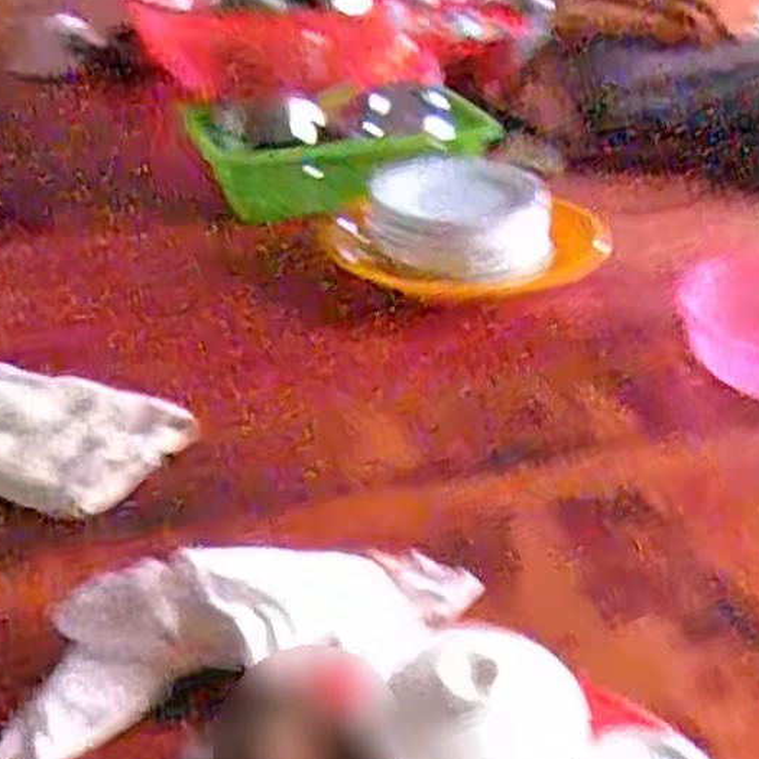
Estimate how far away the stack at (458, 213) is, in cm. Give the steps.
Edge pixels: (363, 220), (552, 220)
True span ~ 16.7 cm
Apparent span = 552 - 363 = 189 px
Focal length ~ 1070 px
Depth = focal length * true span / apparent span = 1070 * 16.7 / 189 = 94.5 cm
